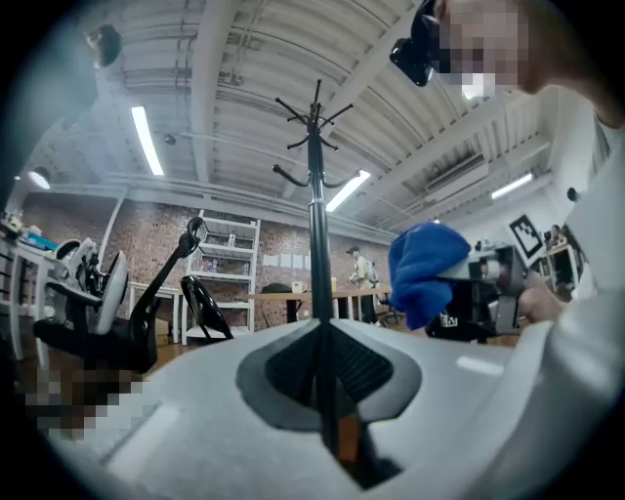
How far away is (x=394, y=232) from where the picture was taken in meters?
4.69

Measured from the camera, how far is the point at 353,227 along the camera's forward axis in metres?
3.81

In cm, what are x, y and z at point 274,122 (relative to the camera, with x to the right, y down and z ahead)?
(-58.9, -170.5, 159.9)

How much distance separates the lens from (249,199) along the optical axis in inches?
101.91

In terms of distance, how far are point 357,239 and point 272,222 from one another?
241.9 cm

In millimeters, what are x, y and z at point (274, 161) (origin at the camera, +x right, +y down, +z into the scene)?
(-740, -1475, 2247)

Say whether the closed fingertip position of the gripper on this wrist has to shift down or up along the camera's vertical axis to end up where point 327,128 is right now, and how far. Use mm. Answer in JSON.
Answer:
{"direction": "up", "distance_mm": 1542}

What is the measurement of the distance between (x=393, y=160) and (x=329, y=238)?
2.21 metres

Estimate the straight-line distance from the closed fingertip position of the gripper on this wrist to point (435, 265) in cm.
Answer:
12.4

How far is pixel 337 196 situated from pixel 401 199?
1980 mm

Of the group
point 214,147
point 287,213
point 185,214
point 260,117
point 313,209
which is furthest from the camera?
point 287,213

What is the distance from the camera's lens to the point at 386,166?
238.9 centimetres

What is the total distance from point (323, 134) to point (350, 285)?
311.1 cm

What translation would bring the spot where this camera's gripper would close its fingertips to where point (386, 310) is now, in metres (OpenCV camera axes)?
(1.916, 1.713, 3.676)

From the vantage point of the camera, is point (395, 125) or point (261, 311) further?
point (261, 311)

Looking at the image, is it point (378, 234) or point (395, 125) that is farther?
point (378, 234)

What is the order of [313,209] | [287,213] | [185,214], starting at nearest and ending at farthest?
[313,209] → [185,214] → [287,213]

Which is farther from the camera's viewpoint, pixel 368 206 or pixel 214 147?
pixel 368 206

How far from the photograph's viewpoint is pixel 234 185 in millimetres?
2659

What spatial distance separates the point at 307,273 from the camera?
3033 millimetres

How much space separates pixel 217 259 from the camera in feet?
7.46

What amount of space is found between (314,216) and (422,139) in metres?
2.72

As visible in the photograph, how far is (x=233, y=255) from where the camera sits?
2.26 meters

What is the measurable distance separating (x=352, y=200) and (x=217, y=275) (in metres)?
3.05

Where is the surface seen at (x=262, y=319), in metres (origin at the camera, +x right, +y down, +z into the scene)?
(-0.979, 1.257, 2.330)

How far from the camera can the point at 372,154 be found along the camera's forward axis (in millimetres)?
2155

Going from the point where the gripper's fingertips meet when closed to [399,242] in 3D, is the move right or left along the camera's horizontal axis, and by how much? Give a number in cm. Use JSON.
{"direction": "right", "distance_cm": 11.1}
